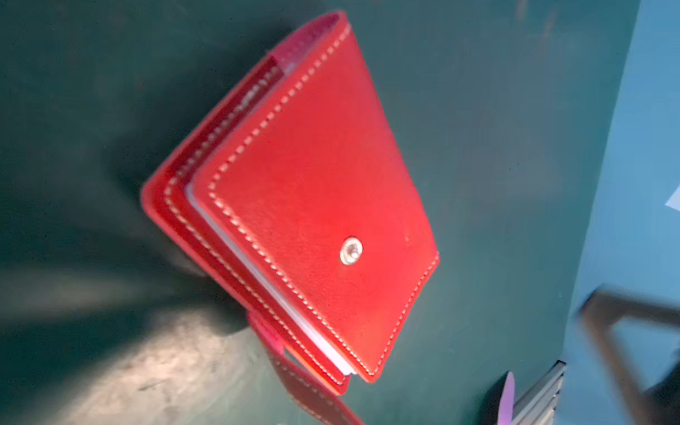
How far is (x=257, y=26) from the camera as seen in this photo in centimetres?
11.5

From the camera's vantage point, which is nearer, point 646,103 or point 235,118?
point 235,118

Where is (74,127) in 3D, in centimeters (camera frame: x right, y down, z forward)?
(-5.7, -1.7, 9.1)

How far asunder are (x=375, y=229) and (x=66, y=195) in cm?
8.1

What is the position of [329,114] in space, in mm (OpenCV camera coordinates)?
(-2, -25, 108)

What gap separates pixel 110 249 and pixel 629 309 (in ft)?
0.610

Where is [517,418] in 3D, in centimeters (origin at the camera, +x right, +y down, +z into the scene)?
(19.5, 21.1, 37.4)

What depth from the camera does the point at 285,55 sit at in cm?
11.0

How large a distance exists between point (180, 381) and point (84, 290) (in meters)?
0.038

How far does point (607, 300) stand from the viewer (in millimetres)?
141

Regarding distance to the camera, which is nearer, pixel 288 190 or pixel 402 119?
pixel 288 190

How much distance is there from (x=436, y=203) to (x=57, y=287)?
6.22 inches

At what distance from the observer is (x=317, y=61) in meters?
0.104

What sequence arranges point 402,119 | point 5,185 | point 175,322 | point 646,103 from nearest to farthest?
point 5,185 < point 175,322 < point 402,119 < point 646,103

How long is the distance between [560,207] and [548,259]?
0.052 meters

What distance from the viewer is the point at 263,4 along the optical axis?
115mm

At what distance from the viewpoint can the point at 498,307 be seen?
0.955ft

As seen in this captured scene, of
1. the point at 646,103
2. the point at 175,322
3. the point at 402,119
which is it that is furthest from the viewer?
the point at 646,103

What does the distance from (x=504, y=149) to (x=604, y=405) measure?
47.9cm

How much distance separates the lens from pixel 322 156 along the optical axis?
0.108 metres

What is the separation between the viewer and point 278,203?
3.92 inches

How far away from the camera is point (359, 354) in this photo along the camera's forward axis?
0.415ft

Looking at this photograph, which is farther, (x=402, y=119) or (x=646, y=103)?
(x=646, y=103)
